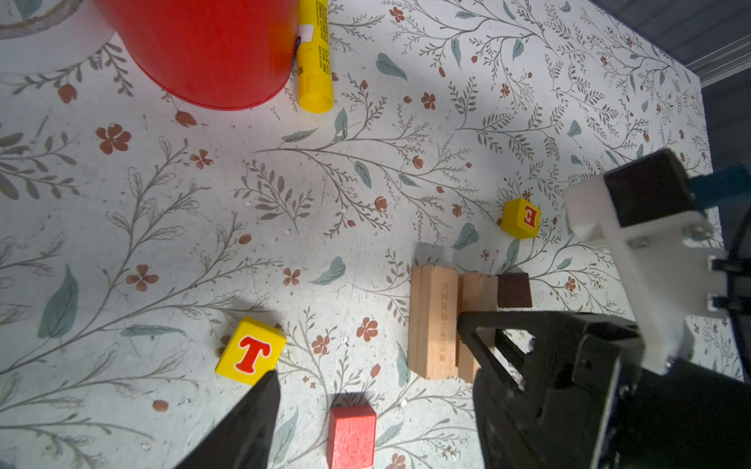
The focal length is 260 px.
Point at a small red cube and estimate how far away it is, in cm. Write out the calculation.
Position in the image: (351, 434)
Edge pixels: (328, 435), (375, 438)
Span in pixels = sqrt((375 - 328)**2 + (438 - 435)**2) = 47 px
True span ~ 3.2 cm
Distance = focal length * true span / span in pixels = 260 * 3.2 / 47 = 17.7 cm
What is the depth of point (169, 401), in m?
0.153
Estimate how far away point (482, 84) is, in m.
0.282
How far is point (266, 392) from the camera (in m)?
0.083
